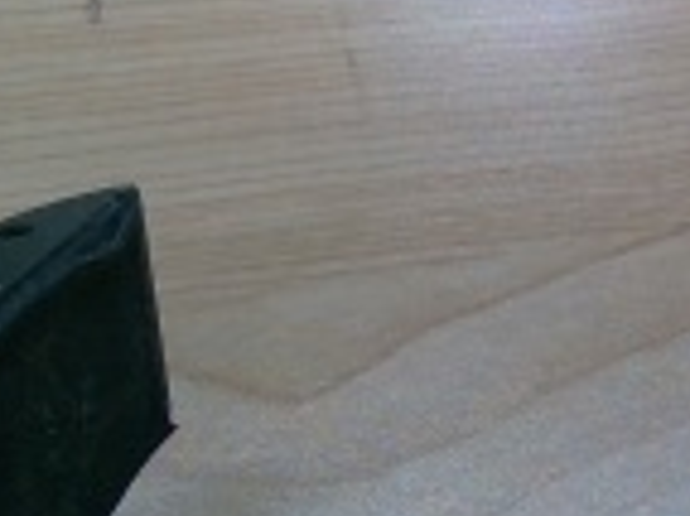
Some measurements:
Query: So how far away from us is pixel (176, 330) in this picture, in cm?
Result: Along the camera's viewing axis, pixel (176, 330) is 13.2 cm out.
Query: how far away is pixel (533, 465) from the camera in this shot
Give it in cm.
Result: Pixel (533, 465) sits 11.8 cm from the camera.
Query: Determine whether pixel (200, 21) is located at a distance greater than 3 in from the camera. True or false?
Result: True.
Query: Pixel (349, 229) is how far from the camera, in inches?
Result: Measured from the camera, pixel (349, 229) is 5.4 in away.
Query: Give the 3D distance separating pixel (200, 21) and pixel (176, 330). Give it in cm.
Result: Taking depth into account, pixel (200, 21) and pixel (176, 330) are 5.2 cm apart.
